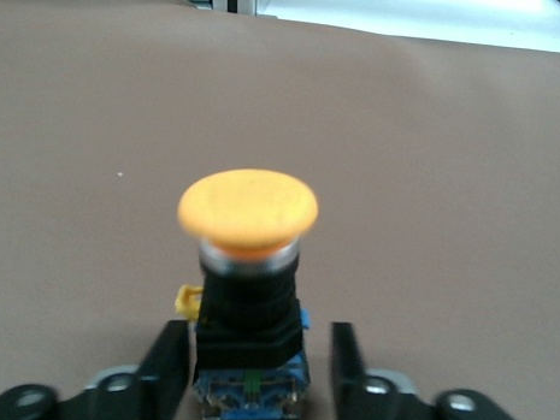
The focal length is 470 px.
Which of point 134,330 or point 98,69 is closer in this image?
point 134,330

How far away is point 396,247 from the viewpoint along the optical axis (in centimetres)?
22.9

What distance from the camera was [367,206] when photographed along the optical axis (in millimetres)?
253

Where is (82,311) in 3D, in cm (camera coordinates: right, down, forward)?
(-7.9, 4.0, 18.8)

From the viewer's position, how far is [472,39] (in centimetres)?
51.5

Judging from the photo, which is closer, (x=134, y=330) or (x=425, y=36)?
(x=134, y=330)

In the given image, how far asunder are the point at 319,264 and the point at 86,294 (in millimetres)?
102

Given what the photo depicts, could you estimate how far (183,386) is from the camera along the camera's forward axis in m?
0.15

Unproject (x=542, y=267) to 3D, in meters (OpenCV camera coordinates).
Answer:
(0.128, 0.028, 0.224)

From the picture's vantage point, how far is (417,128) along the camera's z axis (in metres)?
0.33

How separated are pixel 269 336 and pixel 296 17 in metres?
0.48

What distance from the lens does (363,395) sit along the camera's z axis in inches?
4.71

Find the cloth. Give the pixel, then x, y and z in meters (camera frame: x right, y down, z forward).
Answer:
(430, 205), at (0.084, -0.003, 0.258)

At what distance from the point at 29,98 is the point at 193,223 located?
271 mm

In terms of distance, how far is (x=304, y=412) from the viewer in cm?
16.1

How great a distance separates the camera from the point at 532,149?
0.31m

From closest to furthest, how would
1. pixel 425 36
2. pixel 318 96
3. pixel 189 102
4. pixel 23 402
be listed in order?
pixel 23 402, pixel 189 102, pixel 318 96, pixel 425 36

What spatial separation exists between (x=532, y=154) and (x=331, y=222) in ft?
0.53
